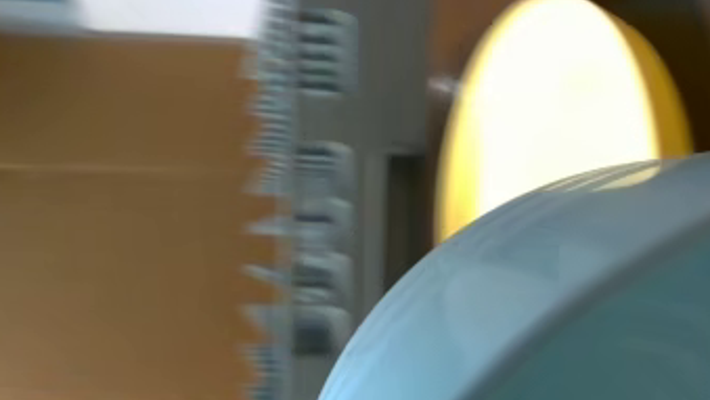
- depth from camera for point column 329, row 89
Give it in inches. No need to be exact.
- about 20 in
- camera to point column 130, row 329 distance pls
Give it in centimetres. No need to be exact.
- about 113 cm
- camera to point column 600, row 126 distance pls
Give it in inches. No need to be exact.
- about 11 in
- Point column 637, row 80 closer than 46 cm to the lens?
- yes
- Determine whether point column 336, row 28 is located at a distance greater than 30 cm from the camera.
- yes
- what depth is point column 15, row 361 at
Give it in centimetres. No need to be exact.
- about 111 cm
